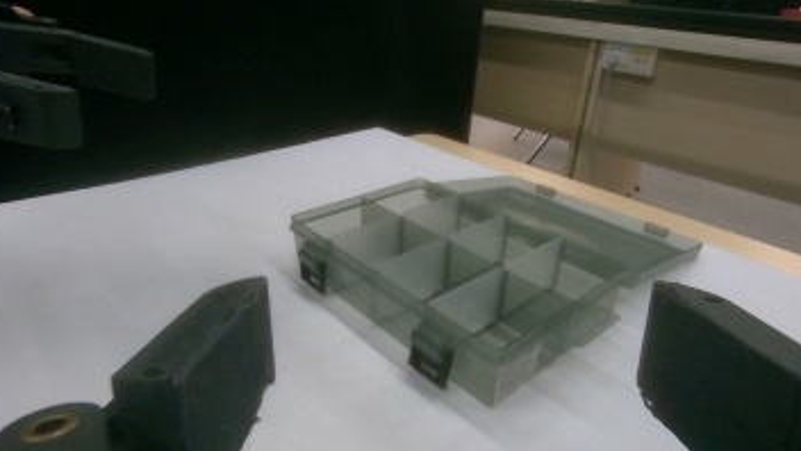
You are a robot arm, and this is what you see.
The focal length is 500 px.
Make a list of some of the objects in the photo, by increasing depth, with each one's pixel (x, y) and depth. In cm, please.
1. gray plastic compartment box: [488, 281]; 29.3 cm
2. white power outlet: [617, 58]; 156.3 cm

